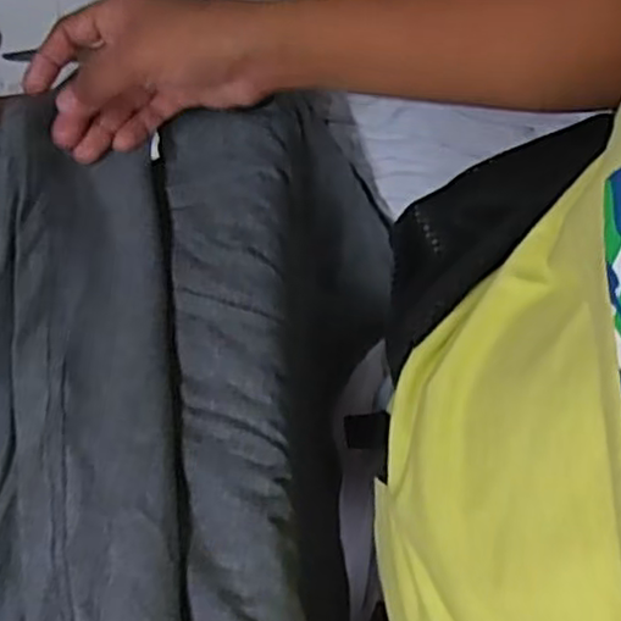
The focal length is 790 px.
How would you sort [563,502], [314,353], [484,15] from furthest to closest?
[314,353] > [484,15] > [563,502]

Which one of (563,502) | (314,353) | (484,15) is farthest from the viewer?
(314,353)

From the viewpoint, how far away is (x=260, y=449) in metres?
0.431

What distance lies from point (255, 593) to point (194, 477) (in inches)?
2.61

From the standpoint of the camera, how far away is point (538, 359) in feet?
0.907

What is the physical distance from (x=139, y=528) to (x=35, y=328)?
114 millimetres

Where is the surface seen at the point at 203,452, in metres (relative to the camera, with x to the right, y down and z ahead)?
(-0.057, 0.075, 0.426)

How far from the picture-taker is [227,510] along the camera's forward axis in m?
0.418

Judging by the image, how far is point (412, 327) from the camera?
358 millimetres

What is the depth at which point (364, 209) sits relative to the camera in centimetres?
63.6

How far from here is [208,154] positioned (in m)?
0.473

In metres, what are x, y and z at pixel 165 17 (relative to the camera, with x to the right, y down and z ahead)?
(-0.071, -0.144, 0.384)

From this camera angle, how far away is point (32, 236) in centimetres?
41.5

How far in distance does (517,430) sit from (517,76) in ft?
0.617

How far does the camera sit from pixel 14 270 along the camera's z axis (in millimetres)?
412

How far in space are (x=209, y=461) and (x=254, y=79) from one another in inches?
7.88

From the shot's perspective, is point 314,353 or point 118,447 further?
point 314,353

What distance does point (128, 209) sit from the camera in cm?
44.4

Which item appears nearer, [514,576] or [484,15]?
[514,576]

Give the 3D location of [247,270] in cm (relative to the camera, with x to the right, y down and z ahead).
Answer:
(-3.7, -2.4, 45.6)

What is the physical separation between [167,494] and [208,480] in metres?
0.027

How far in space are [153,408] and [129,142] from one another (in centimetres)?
15.1
